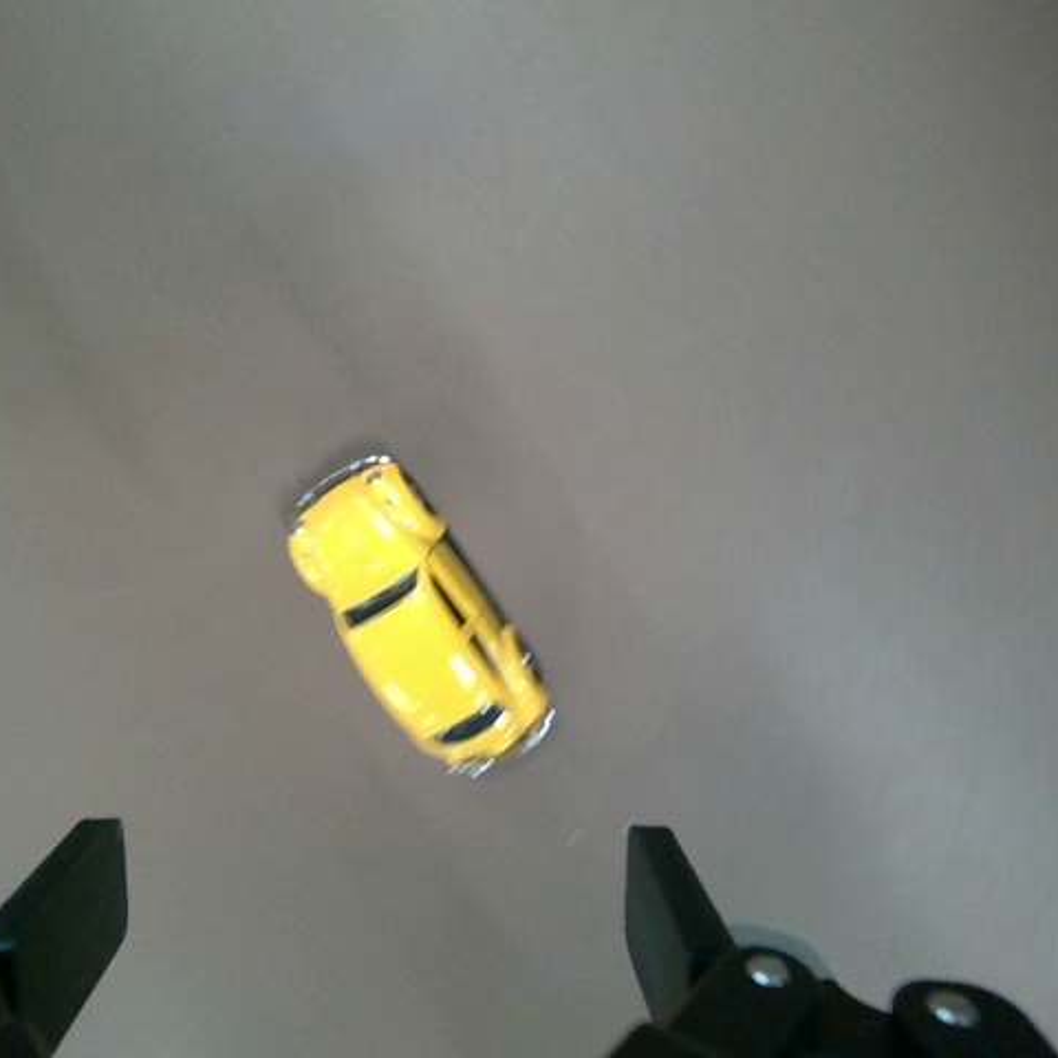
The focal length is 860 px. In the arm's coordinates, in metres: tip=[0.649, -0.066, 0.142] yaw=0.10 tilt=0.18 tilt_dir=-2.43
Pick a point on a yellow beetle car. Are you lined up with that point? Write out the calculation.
Yellow beetle car: at (437, 651)
Where the gripper would land: (447, 659)
Gap right in the image ~ -0.003 m
Gap up in the image ~ 0.002 m
Image right, in the arm's axes = (cos(yaw), sin(yaw)) = (cos(0.10), sin(0.10)) = (0.995, 0.100)
Image up, in the arm's axes = (-sin(yaw), cos(yaw)) = (-0.100, 0.995)
Move = gap right * image right + gap up * image up = -0.003 * (0.995, 0.100) + 0.002 * (-0.100, 0.995) = (-0.003, 0.002) m
Goal = tip + move = (0.649, -0.066) + (-0.003, 0.002) = (0.646, -0.064) m
Distance to move = sqrt((-0.003)**2 + 0.002**2) = 0.004 m
Lined up (within 0.02 m)? 0.004 < 0.02, so yes
